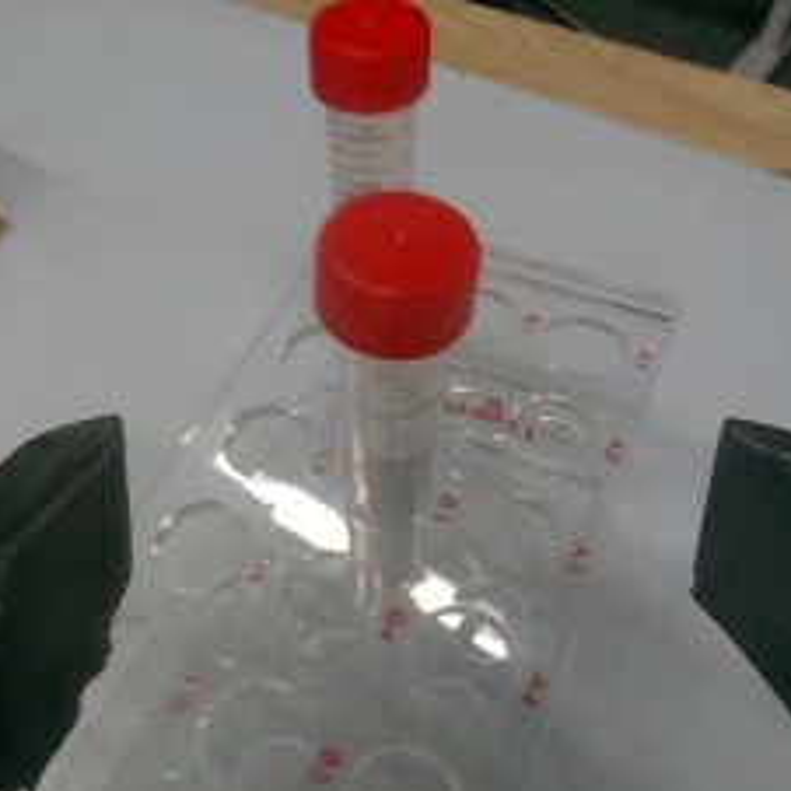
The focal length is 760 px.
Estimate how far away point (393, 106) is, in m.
0.127
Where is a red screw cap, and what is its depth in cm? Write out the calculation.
Location: (397, 243)
Edges: (399, 194), (399, 358)
Size in the image = 358 - 194 = 164 px
Physical size ≈ 2.1 cm
Depth = focal length × physical size / size in the image = 760 × 2.1 / 164 = 9.7 cm
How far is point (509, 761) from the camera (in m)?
0.111
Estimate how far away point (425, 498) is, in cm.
13.4
